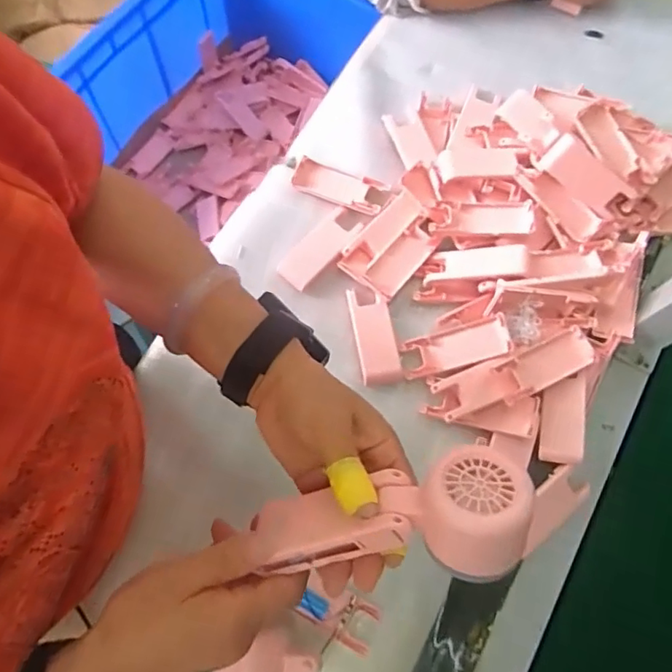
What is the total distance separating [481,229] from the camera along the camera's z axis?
55.9 centimetres

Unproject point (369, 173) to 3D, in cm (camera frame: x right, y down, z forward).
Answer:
(3.6, -17.6, 59.4)

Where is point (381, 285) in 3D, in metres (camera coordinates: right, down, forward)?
(0.046, -0.051, 0.550)

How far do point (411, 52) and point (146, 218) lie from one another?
457 millimetres

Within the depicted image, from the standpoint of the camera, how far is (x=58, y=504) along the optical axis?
0.279m

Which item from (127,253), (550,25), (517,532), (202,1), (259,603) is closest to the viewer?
(517,532)

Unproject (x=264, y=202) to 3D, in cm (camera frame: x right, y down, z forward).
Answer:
(-7.8, -14.5, 59.4)

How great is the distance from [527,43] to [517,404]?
1.544ft

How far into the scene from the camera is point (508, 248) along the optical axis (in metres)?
0.550

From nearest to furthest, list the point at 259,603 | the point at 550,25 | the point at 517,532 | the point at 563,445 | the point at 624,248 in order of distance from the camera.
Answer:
the point at 517,532 → the point at 259,603 → the point at 563,445 → the point at 624,248 → the point at 550,25

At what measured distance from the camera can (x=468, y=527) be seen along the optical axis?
0.277 m

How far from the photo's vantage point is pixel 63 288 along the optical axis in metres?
0.255

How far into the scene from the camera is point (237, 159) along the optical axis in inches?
35.35

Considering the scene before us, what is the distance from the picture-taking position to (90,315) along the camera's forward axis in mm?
275

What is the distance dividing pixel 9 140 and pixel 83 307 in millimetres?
80

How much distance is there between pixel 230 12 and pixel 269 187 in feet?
1.656

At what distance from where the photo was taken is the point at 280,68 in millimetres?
943

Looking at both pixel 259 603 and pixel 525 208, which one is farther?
pixel 525 208

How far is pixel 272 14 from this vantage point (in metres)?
0.880

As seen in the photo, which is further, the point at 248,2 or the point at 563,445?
the point at 248,2

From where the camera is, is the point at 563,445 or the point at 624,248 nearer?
the point at 563,445

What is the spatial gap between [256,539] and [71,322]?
0.511 feet

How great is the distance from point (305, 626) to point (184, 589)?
210 millimetres
